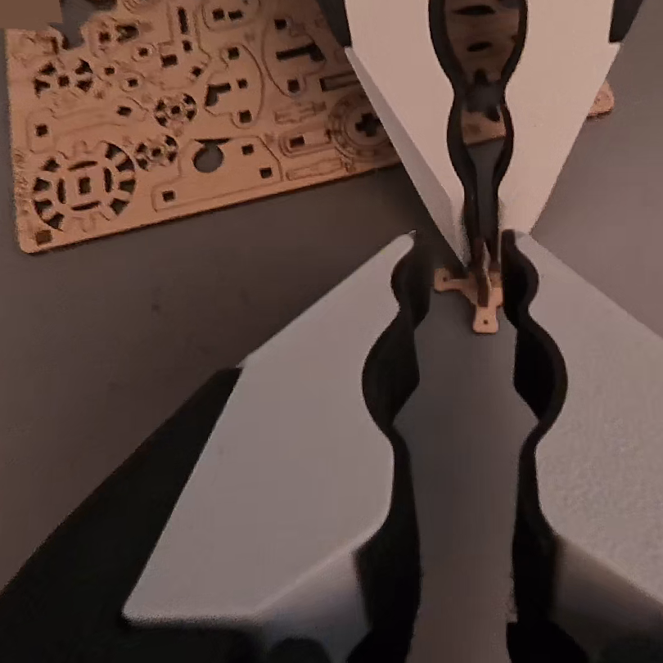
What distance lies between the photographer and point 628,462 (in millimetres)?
74

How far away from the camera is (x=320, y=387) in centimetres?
9.4

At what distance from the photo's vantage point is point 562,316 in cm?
9.9

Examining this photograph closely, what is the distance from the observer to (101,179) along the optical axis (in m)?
0.214

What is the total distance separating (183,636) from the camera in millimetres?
69

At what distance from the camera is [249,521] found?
78mm

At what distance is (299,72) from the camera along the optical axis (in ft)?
0.683

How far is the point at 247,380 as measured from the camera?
9.8 centimetres
